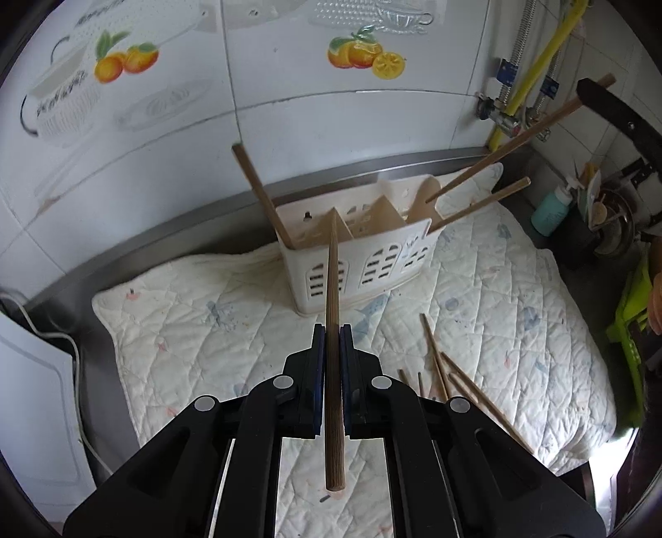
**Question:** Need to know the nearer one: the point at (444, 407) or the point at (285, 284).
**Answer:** The point at (444, 407)

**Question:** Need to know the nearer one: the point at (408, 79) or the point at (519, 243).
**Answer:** The point at (408, 79)

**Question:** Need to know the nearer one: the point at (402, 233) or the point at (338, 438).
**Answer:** The point at (338, 438)

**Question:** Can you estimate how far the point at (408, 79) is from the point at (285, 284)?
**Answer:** ~323 mm

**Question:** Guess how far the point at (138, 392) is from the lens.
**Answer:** ~248 mm

